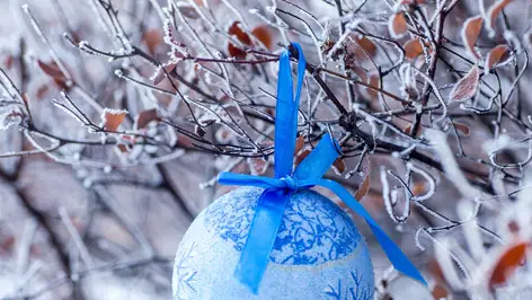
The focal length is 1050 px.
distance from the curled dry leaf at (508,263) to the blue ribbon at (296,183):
5 inches
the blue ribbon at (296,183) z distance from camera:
17 inches
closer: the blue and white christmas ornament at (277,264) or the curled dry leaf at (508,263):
the curled dry leaf
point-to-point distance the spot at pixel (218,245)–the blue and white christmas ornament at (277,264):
1 inch
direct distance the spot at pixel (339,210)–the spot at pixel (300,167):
1 inch
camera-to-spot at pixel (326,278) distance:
17 inches
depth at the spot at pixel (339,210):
18 inches
